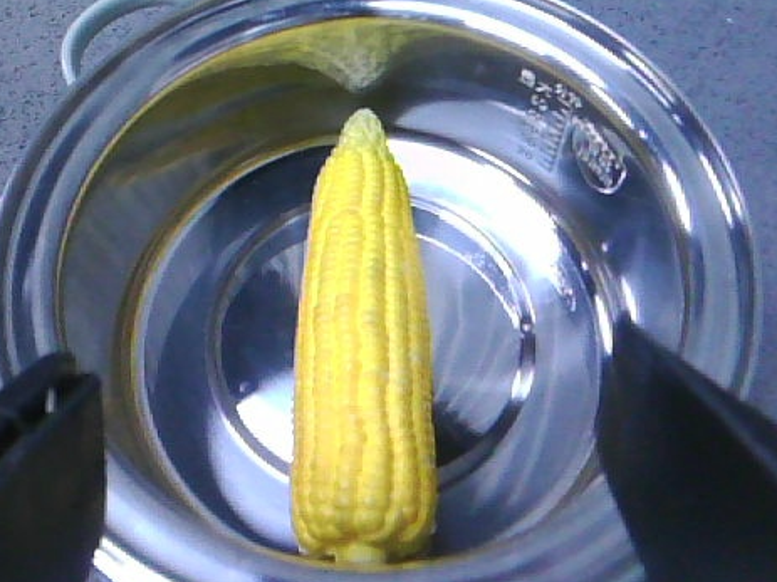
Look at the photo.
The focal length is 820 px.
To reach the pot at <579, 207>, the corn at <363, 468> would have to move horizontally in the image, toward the right.
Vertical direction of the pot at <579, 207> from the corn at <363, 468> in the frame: up
